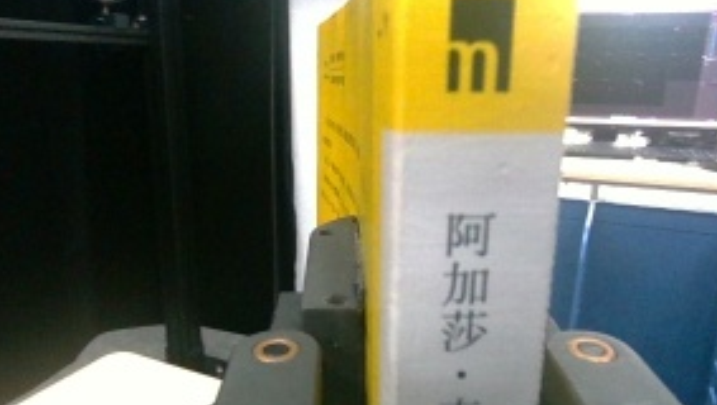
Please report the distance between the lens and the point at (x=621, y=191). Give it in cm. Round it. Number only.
141
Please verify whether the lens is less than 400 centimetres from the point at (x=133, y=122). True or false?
True
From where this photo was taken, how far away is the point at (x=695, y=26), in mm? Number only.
1621
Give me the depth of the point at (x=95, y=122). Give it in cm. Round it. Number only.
152
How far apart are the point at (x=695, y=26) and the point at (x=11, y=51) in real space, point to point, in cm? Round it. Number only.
182
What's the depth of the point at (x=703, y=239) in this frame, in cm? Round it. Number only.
34
